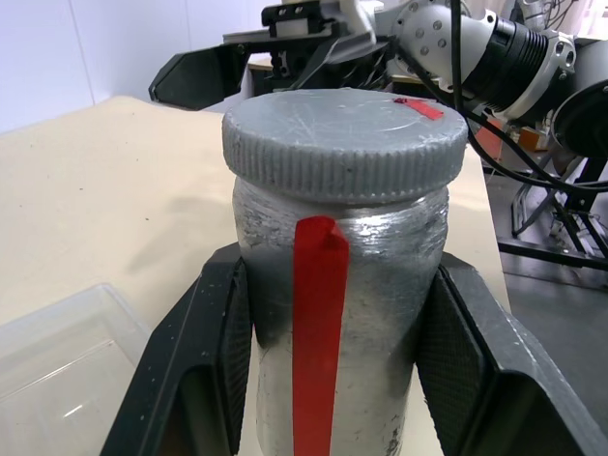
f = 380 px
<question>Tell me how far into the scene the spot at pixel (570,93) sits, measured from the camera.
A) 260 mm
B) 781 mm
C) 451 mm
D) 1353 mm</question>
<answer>A)</answer>
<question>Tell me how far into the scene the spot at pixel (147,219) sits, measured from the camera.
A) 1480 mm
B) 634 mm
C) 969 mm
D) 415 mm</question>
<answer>D)</answer>
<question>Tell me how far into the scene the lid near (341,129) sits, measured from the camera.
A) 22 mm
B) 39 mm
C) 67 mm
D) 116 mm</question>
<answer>C)</answer>
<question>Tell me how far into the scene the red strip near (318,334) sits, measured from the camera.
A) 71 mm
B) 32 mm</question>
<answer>A)</answer>
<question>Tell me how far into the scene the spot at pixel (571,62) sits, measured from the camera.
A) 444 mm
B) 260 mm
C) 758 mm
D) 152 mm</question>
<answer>B)</answer>
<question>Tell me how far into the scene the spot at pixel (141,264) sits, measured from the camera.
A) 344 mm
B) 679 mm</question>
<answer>A)</answer>
